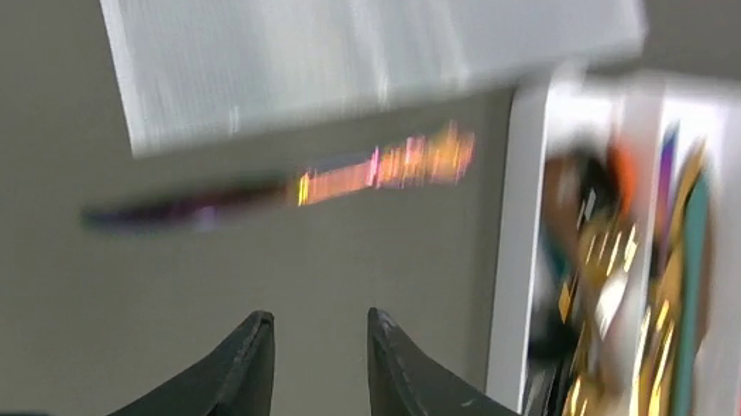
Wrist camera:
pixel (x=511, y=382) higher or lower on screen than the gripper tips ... lower
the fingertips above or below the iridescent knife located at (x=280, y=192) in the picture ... below
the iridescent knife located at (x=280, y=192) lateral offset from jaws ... left: 2.2 centimeters
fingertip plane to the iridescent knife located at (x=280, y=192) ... 14.5 centimeters
